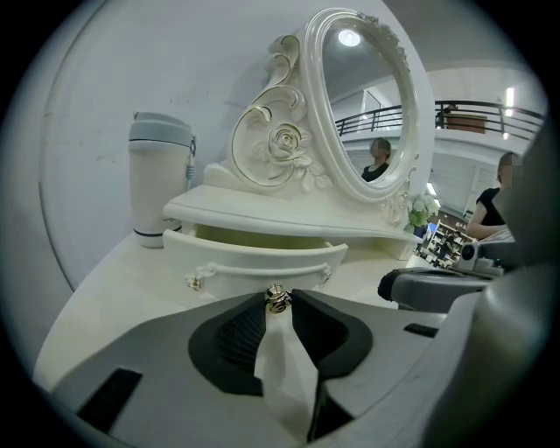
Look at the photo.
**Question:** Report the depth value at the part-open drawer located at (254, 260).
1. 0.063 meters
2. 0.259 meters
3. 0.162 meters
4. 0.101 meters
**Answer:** 4

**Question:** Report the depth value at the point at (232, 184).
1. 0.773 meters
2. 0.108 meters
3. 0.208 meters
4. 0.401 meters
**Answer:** 3

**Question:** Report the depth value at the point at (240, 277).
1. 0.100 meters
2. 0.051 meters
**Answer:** 1

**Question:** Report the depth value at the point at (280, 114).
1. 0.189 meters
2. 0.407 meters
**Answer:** 1

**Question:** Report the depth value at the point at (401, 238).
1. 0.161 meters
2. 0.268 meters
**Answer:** 2

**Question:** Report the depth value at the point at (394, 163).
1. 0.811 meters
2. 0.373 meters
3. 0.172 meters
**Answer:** 2

